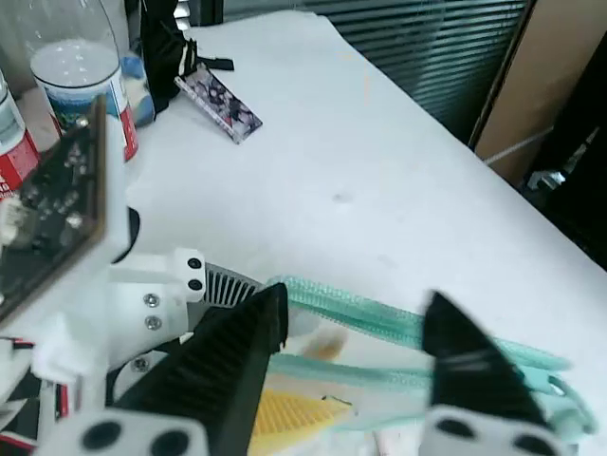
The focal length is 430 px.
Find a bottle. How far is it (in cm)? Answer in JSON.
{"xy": [68, 35], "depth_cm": 31.2}
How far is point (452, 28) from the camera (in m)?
1.021
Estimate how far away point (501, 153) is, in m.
1.501
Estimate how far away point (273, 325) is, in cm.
12.1
